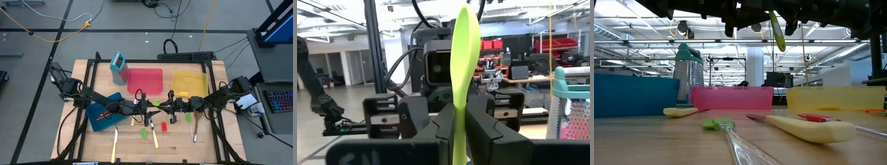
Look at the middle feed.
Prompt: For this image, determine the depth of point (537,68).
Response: Looks like 2.213 metres.

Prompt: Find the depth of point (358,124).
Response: Roughly 0.668 metres from the viewpoint.

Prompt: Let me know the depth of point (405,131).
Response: Somewhere near 0.150 metres.

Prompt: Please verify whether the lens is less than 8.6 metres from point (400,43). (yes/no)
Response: yes

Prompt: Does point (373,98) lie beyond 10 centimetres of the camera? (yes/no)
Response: yes

